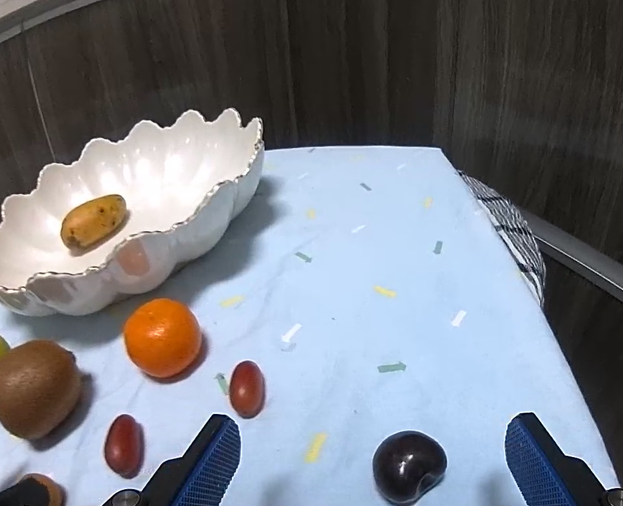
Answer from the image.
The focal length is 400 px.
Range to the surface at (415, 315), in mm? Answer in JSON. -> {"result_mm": 218}
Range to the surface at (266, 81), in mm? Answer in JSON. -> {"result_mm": 676}
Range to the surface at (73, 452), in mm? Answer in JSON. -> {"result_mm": 170}
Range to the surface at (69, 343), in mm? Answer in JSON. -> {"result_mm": 242}
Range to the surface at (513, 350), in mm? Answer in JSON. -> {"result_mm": 183}
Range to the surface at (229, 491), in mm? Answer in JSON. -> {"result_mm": 148}
